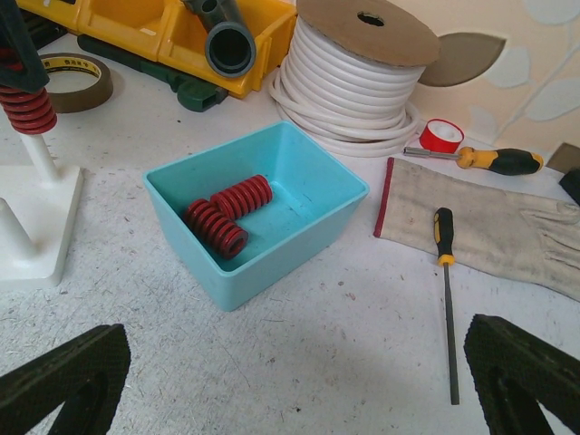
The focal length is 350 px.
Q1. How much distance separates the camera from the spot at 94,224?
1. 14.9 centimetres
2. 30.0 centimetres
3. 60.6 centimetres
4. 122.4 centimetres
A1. 2

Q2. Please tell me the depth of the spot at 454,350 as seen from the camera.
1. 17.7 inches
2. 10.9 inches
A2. 2

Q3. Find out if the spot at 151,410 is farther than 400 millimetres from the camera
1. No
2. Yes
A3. 1

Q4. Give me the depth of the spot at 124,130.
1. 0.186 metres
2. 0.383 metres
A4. 2

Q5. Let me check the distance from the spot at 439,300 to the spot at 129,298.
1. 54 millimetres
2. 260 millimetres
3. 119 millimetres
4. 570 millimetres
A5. 2

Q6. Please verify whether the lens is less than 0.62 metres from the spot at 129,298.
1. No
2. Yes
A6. 2

